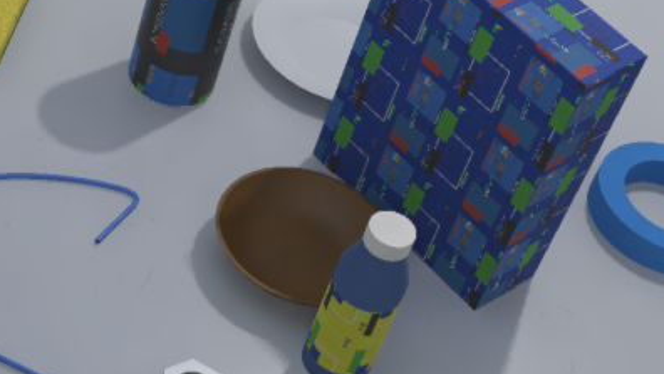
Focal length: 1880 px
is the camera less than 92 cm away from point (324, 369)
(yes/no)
no
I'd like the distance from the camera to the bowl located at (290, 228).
about 132 cm
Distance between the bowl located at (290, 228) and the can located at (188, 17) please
about 16 cm
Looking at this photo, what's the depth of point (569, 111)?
about 119 cm
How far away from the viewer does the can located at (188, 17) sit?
about 131 cm
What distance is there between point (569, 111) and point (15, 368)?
about 38 cm
